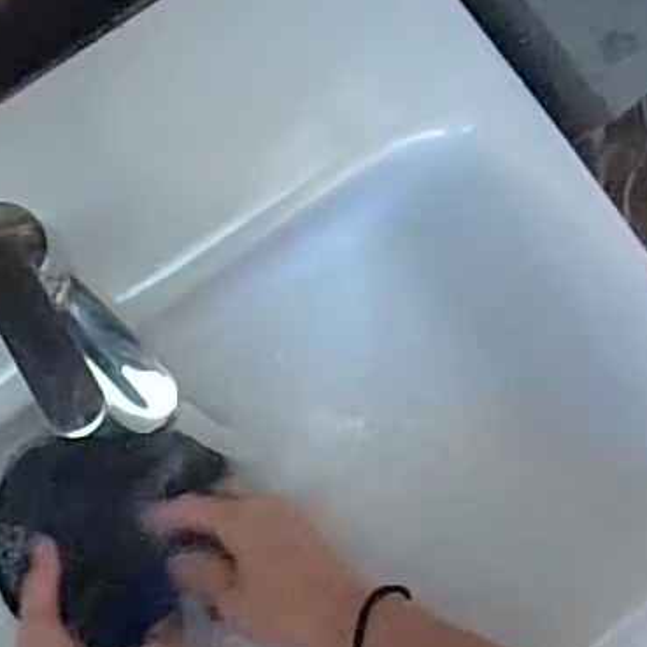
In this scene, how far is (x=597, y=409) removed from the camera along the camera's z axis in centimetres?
55.5

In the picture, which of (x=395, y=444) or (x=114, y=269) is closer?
(x=114, y=269)

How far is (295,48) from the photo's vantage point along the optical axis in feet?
1.76

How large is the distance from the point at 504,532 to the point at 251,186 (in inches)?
9.91

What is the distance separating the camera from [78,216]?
0.54m

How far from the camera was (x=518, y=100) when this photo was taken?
532 mm

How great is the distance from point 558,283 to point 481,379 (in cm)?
7.5

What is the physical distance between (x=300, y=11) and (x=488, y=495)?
30.1 centimetres

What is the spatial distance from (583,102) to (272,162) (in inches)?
6.81

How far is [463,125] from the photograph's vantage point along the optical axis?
21.48 inches

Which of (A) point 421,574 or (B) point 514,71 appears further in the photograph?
(A) point 421,574

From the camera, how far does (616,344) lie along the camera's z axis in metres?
0.55

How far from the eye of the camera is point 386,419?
2.003ft

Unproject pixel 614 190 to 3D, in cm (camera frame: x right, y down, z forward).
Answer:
(18.7, -8.6, 63.1)

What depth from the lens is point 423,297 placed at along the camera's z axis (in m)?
0.59

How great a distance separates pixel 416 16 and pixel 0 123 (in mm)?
230

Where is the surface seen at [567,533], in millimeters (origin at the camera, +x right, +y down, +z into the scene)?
(139, 119, 569)

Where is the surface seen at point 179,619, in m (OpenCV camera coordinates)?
(-0.082, 0.169, 0.565)

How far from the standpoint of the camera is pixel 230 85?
0.54m

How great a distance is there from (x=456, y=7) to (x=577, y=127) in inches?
3.61

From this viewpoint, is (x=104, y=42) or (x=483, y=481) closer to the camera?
(x=104, y=42)
